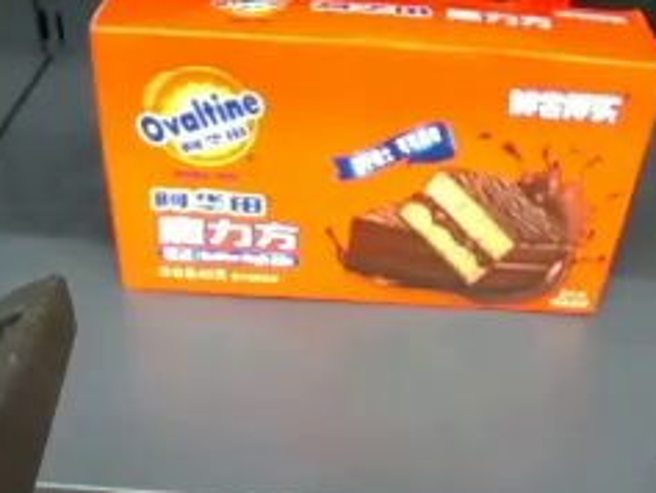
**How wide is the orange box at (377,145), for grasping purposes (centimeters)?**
Roughly 11 cm.

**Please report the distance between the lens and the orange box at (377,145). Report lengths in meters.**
The camera is 0.30 m from the orange box at (377,145).

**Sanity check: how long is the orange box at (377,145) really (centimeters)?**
It's about 18 cm long.

